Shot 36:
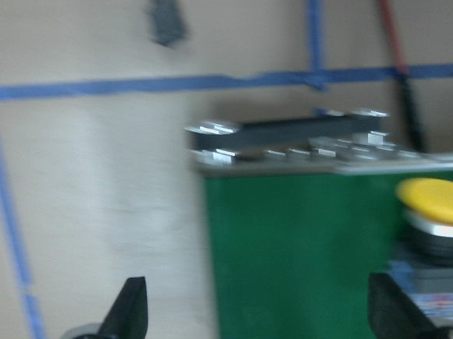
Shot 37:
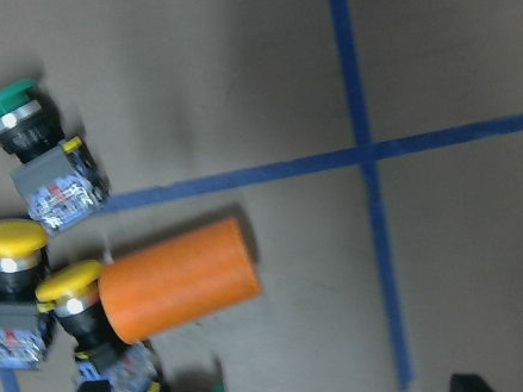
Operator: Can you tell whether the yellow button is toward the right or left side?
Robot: left
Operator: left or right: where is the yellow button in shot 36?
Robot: right
